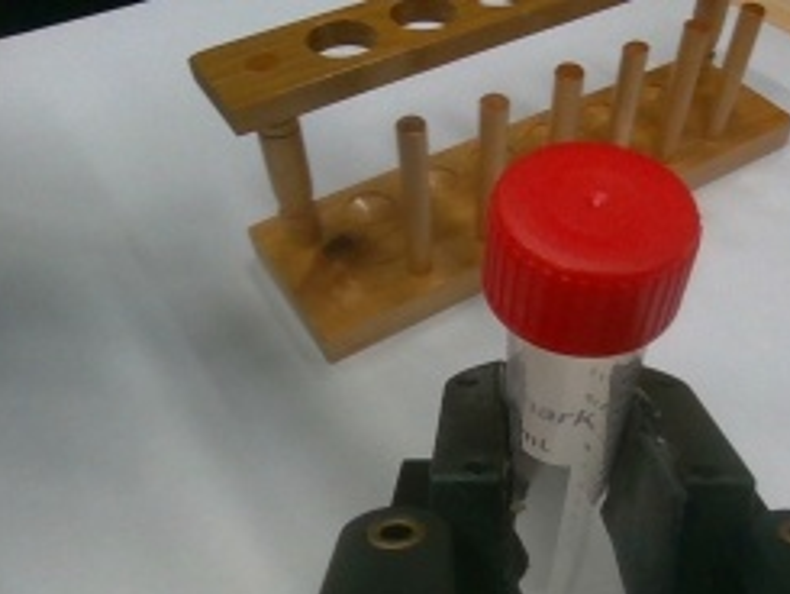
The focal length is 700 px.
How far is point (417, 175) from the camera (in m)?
0.223
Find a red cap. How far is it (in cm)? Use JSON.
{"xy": [594, 224], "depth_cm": 5.4}
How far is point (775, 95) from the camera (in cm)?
36.1
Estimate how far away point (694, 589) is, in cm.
7.6
